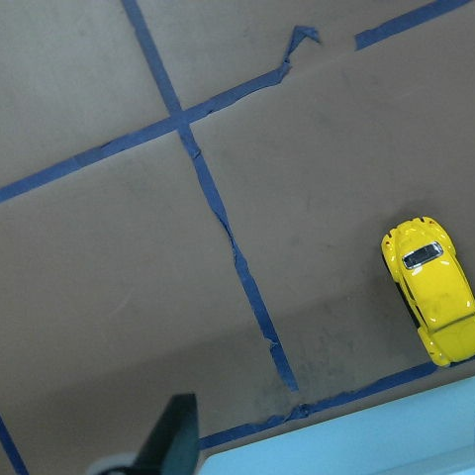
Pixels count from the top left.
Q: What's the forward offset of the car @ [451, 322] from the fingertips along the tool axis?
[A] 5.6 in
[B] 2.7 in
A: [A]
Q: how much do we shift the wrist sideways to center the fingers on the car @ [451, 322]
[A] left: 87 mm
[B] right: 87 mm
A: [B]
